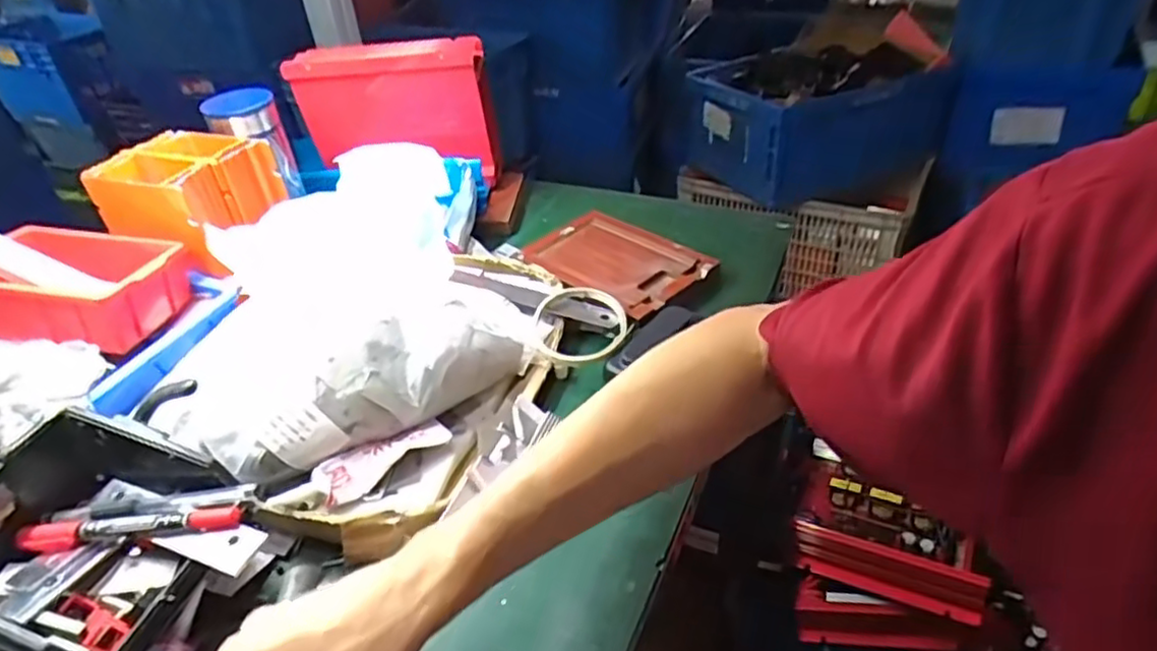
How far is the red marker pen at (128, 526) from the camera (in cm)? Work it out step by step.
Edges: (14, 543), (244, 513)
True span parallel to the image plane ≈ 13.4 cm
Span in the image = √((244 − 14)² + (543 − 513)²) = 232 px
Focal length ≈ 680 px
Depth = focal length × true span / span in the image = 680 × 13.4 / 232 = 39.3 cm
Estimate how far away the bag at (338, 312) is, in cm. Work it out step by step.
Edges: (150, 421), (454, 263)
True span parallel to the image plane ≈ 28.4 cm
Span in the image = √((454 − 150)² + (421 − 263)²) = 343 px
Depth = focal length × true span / span in the image = 680 × 28.4 / 343 = 56.3 cm
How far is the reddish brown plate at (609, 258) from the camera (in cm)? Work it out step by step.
Edges: (522, 252), (719, 263)
True span parallel to the image plane ≈ 19.8 cm
Span in the image = √((719 − 522)² + (263 − 252)²) = 197 px
Depth = focal length × true span / span in the image = 680 × 19.8 / 197 = 68.3 cm
